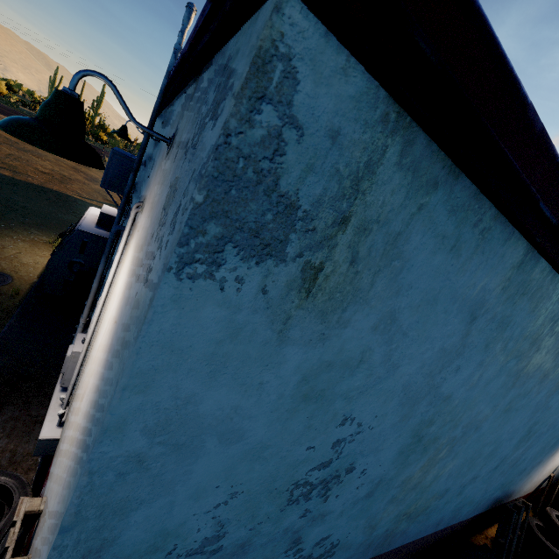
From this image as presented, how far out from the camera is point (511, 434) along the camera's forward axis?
3076 millimetres

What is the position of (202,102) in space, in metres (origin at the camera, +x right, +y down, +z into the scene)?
(-0.30, -0.69, 1.10)

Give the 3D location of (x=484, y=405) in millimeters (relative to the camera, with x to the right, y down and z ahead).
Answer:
(1693, 1041, 2320)

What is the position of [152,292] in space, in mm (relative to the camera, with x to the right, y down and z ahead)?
(-392, 39, 862)

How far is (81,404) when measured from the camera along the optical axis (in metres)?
1.73

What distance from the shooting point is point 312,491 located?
5.64 feet

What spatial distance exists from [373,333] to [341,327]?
0.69 feet

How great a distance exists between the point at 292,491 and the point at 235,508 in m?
0.35

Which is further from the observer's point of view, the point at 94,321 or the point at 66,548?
the point at 94,321

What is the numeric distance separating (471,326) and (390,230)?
103cm

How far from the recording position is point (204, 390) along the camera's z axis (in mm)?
1025

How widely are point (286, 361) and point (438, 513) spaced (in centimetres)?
371

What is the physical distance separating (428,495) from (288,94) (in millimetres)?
3629

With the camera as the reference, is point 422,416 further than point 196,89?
Yes

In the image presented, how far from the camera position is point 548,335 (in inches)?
88.1

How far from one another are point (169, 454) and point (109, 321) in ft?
3.16

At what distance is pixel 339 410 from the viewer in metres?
1.45

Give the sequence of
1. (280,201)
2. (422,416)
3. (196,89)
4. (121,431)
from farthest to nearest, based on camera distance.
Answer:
(422,416), (196,89), (121,431), (280,201)

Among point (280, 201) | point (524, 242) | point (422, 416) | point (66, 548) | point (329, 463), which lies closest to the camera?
point (280, 201)

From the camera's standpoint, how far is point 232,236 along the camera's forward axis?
32.2 inches

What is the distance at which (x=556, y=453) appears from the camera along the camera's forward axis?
193 inches

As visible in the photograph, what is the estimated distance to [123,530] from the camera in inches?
46.1

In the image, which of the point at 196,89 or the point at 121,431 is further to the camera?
the point at 196,89
